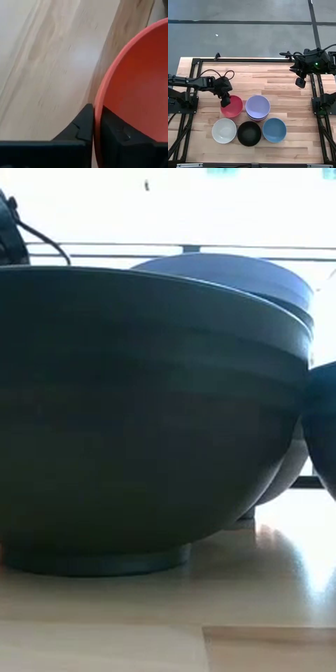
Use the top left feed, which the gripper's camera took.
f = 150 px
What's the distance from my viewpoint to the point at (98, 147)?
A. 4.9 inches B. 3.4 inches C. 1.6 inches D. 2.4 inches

B.

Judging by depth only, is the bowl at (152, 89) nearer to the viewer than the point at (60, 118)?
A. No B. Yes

B.

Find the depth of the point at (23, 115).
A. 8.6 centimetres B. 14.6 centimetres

B.

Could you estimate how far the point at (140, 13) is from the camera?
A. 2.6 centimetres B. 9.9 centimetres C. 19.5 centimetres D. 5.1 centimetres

C.

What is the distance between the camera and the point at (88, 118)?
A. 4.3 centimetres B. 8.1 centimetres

B.

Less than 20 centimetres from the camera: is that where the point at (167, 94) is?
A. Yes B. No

A.

